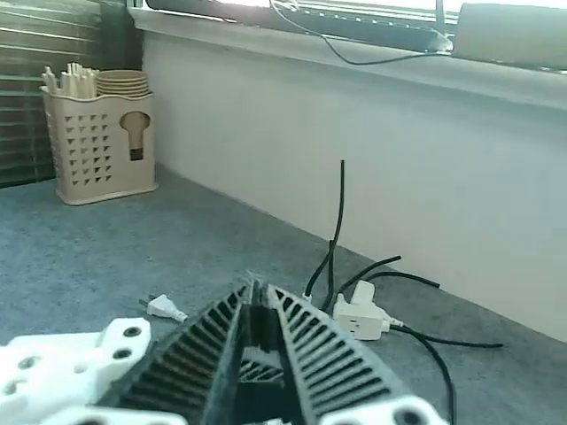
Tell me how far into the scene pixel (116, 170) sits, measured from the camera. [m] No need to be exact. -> Around 0.62 metres.
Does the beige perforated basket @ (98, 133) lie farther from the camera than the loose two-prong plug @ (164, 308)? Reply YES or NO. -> YES.
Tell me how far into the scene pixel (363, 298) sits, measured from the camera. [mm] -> I'd say 436 millimetres.
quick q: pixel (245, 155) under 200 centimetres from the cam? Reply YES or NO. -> YES.
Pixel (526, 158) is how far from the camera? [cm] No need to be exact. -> Roughly 43 centimetres from the viewpoint.
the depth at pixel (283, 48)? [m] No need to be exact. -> Approximately 0.55 metres.
